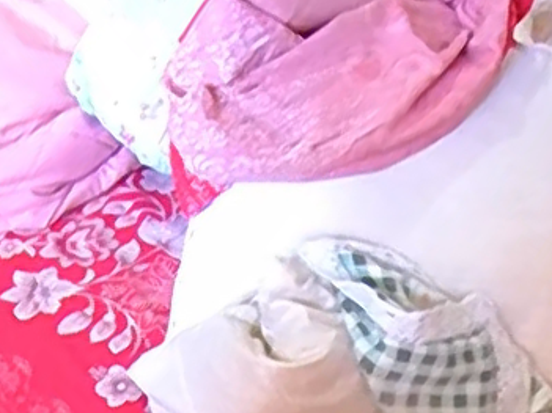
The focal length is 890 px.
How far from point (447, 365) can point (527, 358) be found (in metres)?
0.11

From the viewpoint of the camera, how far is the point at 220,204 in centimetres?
88.2

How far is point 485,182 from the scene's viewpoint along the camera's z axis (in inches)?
33.63

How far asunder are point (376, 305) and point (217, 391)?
0.499 feet

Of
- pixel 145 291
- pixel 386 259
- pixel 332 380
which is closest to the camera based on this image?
pixel 332 380

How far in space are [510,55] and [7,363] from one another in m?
0.60

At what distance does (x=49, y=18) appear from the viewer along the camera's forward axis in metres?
1.07

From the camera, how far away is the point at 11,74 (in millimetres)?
1060

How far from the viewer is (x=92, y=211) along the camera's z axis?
1.06 m

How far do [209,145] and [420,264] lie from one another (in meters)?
0.22

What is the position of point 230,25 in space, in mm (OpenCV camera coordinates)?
(-40, -160, 783)

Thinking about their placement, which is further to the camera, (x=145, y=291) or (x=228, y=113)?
(x=145, y=291)

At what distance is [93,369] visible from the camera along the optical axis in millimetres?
882

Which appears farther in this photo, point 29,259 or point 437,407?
point 29,259

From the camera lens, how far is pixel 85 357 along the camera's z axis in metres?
0.90

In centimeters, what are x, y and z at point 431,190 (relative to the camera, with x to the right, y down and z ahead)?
(14.7, -1.5, 85.1)

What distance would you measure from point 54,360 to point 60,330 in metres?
0.04

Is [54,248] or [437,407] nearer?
[437,407]

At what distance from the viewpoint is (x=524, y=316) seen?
32.42 inches

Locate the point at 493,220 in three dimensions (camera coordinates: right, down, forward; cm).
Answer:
(20.3, 1.3, 84.2)

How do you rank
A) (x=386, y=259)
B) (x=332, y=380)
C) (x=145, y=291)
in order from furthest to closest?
(x=145, y=291)
(x=386, y=259)
(x=332, y=380)

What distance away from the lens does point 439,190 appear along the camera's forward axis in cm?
85.1

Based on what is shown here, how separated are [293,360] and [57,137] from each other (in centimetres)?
47.3
